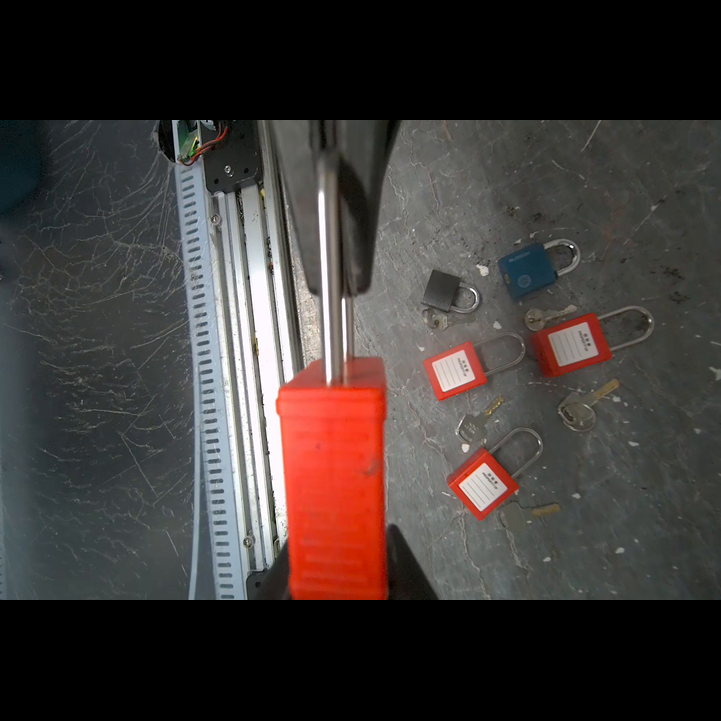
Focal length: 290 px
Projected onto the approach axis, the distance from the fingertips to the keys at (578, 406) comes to 146 mm.
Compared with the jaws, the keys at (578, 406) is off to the right.
